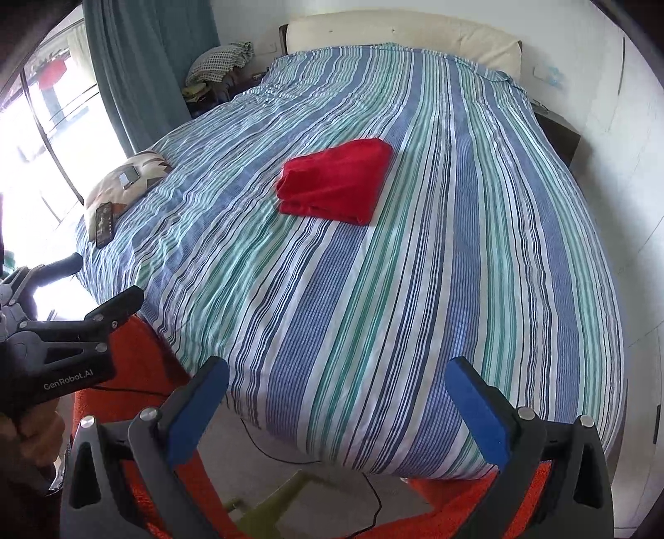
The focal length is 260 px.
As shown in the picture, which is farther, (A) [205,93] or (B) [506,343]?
(A) [205,93]

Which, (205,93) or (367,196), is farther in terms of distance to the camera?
(205,93)

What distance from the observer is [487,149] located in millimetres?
565

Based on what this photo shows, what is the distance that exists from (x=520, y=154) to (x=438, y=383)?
0.73 metres

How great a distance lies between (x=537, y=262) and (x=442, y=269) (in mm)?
206

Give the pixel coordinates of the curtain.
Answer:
(153, 70)

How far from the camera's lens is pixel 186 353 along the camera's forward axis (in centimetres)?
37.9

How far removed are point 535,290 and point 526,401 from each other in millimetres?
189

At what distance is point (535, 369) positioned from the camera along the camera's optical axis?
10.60 inches

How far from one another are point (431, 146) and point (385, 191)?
0.823ft

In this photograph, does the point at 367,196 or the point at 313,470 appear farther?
the point at 313,470

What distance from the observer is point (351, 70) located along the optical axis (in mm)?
1066

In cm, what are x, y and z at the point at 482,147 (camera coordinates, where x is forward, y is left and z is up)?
(57.1, -42.8, 40.3)

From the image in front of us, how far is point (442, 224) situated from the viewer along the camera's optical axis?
42.1 centimetres

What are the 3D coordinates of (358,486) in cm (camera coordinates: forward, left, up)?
(56.4, -6.9, -57.3)

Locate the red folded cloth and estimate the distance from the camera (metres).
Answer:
(334, 186), 0.455 metres

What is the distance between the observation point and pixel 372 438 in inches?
11.05

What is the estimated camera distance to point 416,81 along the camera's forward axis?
94.4 cm

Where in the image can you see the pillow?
(124,178)

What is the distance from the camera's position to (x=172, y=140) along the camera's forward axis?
0.87 metres
